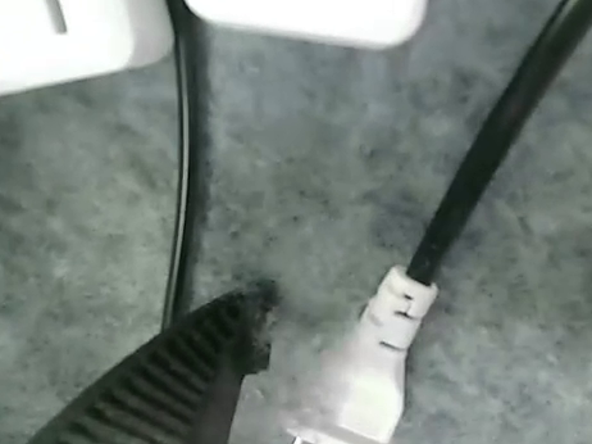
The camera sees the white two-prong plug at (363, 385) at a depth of 123 mm.
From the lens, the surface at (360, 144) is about 107 mm away.
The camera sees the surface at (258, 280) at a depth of 119 mm.
